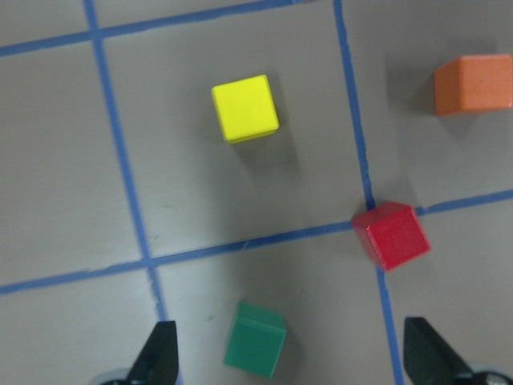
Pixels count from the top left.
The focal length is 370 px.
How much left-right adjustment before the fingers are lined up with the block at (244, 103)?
2.6 centimeters left
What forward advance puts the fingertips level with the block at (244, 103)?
18.8 centimeters
